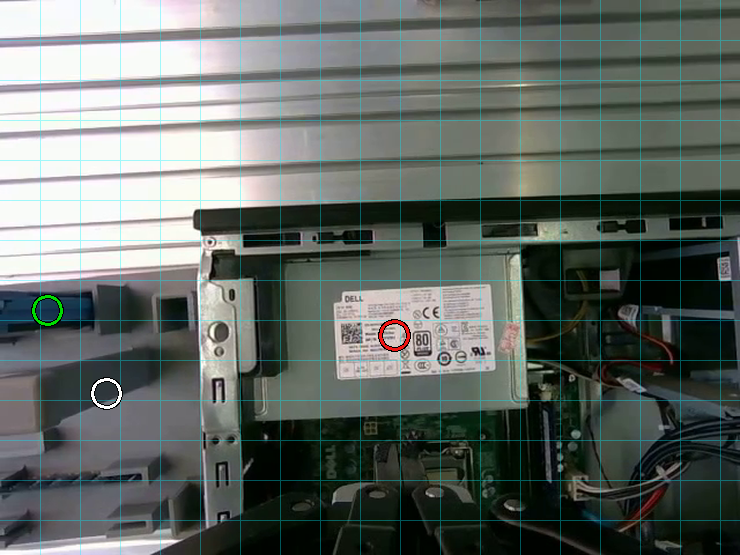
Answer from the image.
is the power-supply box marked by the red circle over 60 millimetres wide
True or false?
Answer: True.
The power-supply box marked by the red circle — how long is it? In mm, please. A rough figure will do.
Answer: Looks like 115 millimetres.
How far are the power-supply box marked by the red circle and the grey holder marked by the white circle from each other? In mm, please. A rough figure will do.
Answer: Just about 210 millimetres.
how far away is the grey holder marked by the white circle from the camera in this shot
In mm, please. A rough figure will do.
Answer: About 302 millimetres from the camera.
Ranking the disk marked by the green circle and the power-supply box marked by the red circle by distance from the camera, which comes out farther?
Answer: The disk is further.
